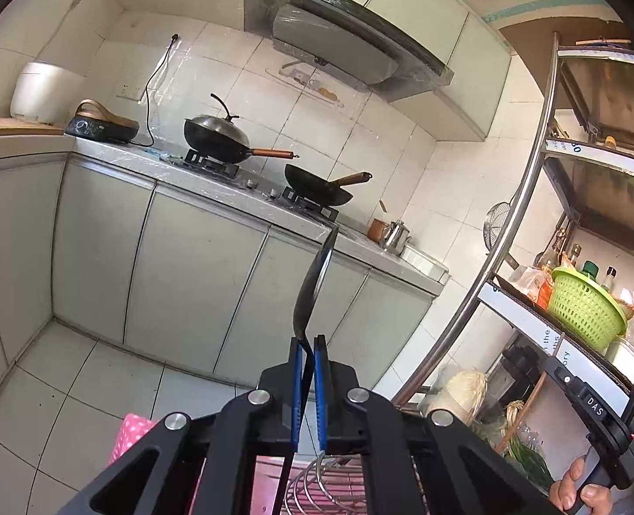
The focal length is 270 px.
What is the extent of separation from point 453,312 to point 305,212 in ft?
2.363

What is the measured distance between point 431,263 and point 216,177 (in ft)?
2.950

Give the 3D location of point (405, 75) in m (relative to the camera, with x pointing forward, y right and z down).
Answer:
(0.978, 0.407, -0.839)

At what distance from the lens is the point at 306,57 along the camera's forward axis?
1110mm

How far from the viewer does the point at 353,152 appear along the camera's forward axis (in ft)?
4.506

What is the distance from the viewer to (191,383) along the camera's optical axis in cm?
93.1

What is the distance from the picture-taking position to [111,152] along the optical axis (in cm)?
60.5

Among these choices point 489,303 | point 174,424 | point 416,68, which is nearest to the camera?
point 174,424

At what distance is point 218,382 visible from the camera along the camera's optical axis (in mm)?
1013

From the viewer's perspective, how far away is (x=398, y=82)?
108.4 centimetres

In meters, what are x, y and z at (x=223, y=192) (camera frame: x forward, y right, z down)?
(0.751, -0.274, -0.197)

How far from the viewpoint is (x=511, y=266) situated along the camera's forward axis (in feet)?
1.728

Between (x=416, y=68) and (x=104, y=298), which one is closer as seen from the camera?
(x=104, y=298)

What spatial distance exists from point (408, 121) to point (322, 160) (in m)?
0.588

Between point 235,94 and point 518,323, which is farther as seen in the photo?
point 235,94

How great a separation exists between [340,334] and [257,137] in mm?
1003

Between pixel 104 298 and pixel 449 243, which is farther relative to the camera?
pixel 449 243

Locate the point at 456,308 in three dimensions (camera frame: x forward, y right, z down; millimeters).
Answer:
(987, 574, 199)

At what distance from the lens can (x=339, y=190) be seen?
1.018m

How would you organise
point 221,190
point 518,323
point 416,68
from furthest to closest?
point 416,68
point 221,190
point 518,323

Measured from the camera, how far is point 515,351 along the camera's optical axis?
56.9 cm

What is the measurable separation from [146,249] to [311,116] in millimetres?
1007

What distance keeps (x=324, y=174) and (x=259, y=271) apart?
73.5 centimetres
